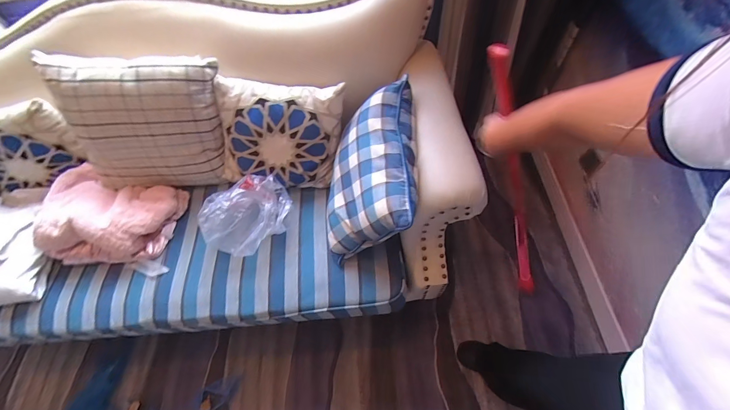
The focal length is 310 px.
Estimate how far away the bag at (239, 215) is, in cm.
97.0
